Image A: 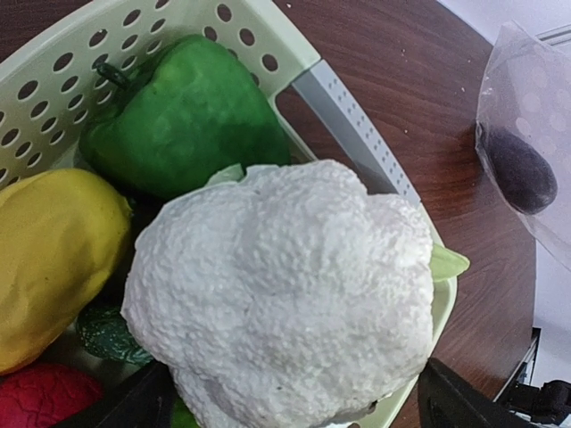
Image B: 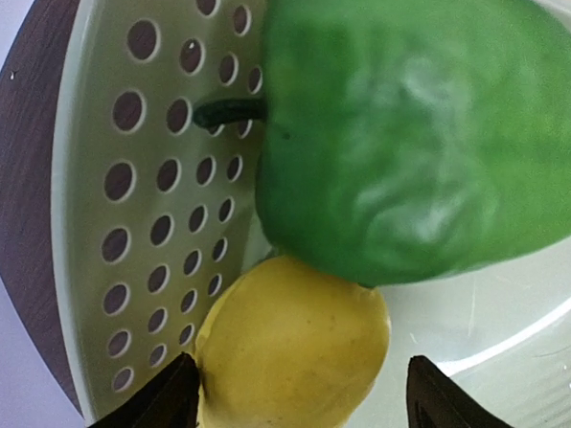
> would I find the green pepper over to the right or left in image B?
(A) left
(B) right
(B)
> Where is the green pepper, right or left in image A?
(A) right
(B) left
(B)
